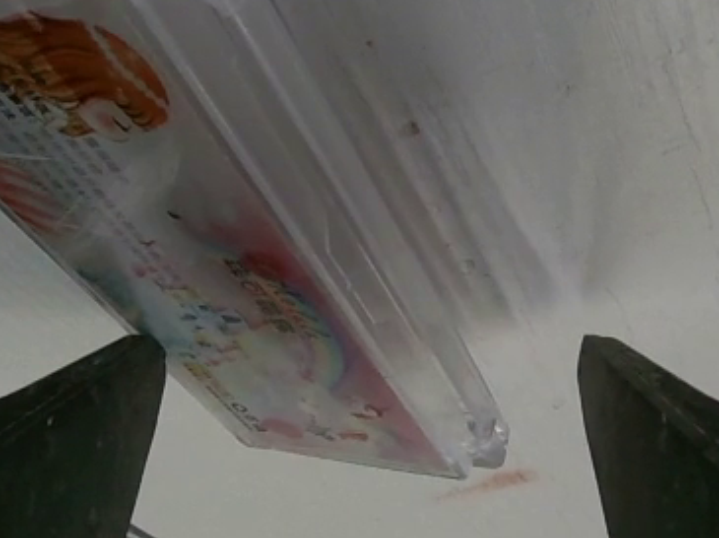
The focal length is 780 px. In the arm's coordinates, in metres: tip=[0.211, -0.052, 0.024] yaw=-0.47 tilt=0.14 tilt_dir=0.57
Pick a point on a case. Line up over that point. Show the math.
Case: at (91, 56)
Going straight down, the gripper lands at: (364, 299)
Offset right in the picture: about -0.030 m
Offset up in the picture: about 0.071 m
Picture right, in the arm's axes = (cos(yaw), sin(yaw)) = (cos(-0.47), sin(-0.47)) = (0.892, -0.453)
Picture up, in the arm's axes = (-sin(yaw), cos(yaw)) = (0.453, 0.892)
Move = offset right * picture right + offset up * picture up = -0.030 * (0.892, -0.453) + 0.071 * (0.453, 0.892) = (0.005, 0.077) m
Target = tip + move = (0.211, -0.052) + (0.005, 0.077) = (0.216, 0.025) m
Length of the move = sqrt(0.005^2 + 0.077^2) = 0.077 m
Lined up already (within 0.02 m)? 0.077 >= 0.02, so no
